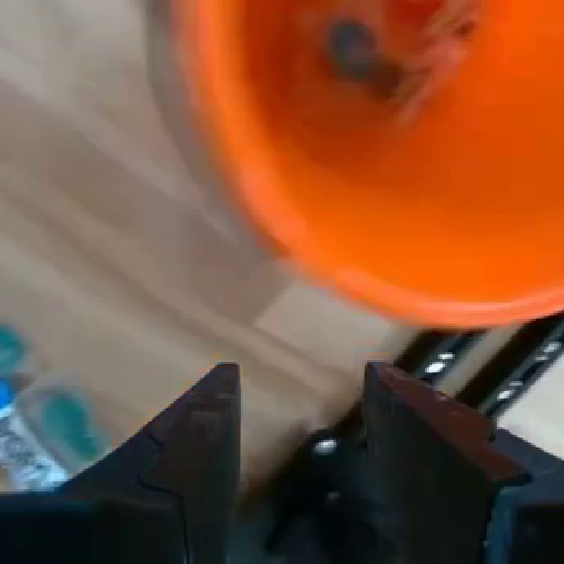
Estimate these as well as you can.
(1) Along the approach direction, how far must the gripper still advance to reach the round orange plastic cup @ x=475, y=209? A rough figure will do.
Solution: 0.09 m
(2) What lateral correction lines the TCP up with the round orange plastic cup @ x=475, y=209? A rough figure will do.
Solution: 0.07 m to the right
